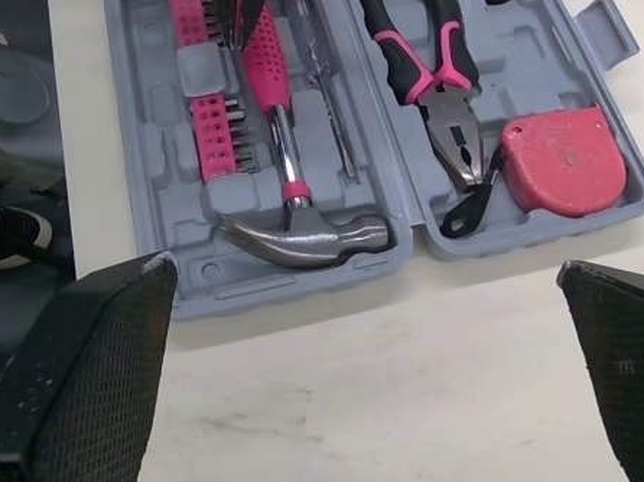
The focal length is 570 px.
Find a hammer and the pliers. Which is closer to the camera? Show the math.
Hammer: at (308, 244), depth: about 25.3 cm
Pliers: at (442, 93), depth: about 29.0 cm
Compare the depths: 25.3 < 29.0
Closer to the camera: hammer
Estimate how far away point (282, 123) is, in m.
0.274
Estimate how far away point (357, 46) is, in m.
0.295
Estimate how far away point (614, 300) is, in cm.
8.4
